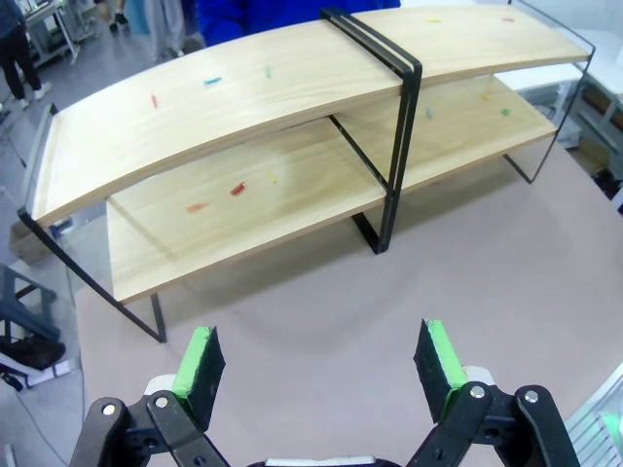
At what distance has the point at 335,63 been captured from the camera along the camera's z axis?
1.173 ft

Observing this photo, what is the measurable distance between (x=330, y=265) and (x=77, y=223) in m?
1.69

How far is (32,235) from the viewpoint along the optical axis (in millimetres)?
1507

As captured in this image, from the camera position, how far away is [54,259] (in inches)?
64.20

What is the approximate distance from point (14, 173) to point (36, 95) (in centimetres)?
129.4

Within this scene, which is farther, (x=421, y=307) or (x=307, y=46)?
(x=421, y=307)

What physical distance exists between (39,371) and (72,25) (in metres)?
3.93

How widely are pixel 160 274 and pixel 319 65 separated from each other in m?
0.33

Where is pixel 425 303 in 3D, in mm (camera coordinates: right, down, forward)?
(191, 107, 563)

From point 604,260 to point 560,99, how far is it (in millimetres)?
1383

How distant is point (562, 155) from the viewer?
72.9 cm

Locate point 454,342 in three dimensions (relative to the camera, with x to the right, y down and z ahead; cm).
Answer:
(23.0, 16.9, 52.3)

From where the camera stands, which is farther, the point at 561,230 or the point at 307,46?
the point at 561,230

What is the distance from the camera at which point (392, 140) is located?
1.785ft

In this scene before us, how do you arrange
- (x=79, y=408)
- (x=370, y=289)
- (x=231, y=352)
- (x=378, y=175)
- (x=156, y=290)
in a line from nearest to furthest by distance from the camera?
1. (x=156, y=290)
2. (x=378, y=175)
3. (x=231, y=352)
4. (x=370, y=289)
5. (x=79, y=408)

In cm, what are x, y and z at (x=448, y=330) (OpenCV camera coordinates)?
(22.3, 15.0, 53.5)

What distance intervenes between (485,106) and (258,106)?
1.583ft

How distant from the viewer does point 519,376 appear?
48.1cm

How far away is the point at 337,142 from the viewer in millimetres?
549

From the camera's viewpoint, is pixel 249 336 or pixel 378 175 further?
pixel 249 336

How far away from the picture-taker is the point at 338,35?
1.305 feet

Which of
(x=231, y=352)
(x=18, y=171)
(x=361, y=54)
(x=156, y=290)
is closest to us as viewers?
(x=361, y=54)

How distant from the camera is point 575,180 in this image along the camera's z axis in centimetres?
68.5
